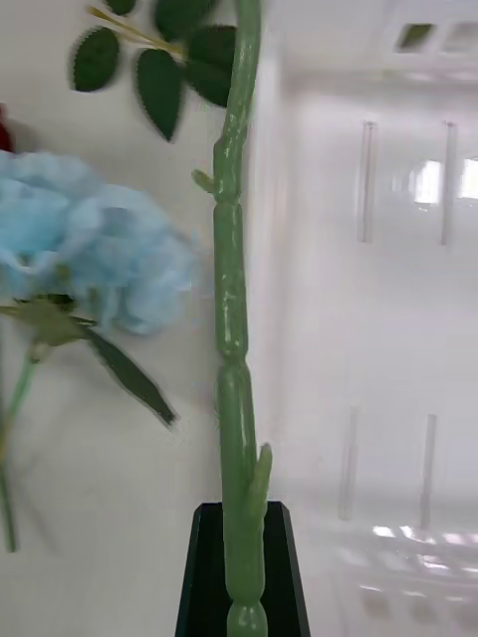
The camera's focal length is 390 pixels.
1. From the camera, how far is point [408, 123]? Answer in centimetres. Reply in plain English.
The camera is 23.6 cm from point [408, 123].
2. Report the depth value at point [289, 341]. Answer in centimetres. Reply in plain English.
Estimated at 24.7 cm.
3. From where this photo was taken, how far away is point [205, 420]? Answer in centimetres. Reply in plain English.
The camera is 26.5 cm from point [205, 420].
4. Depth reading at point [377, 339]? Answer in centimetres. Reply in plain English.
It's roughly 24.1 cm from the lens.
